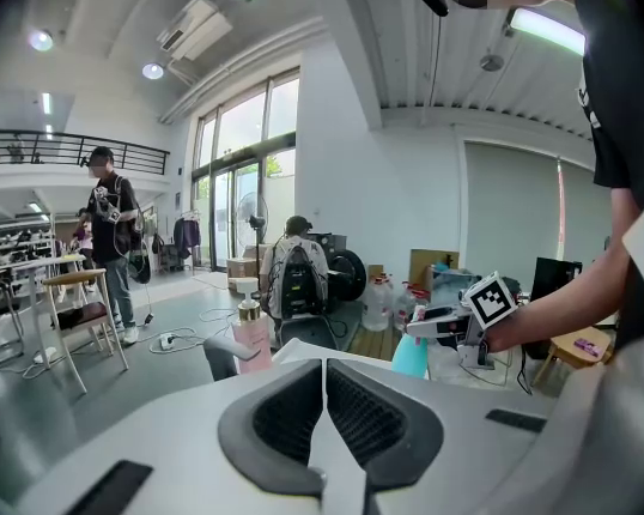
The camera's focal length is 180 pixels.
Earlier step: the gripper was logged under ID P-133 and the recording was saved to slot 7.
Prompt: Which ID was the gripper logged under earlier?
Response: P-133

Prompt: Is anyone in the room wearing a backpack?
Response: Yes, the person sitting near the back wall has a dark backpack on.

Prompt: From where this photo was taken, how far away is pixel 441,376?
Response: 1.26 m

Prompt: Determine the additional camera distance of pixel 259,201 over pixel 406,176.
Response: 1.29 m

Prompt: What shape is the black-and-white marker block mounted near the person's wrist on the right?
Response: It looks like a cube with square faces.

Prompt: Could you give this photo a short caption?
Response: Gripper's view of a busy workshop

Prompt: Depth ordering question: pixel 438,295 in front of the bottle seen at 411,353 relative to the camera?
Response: no

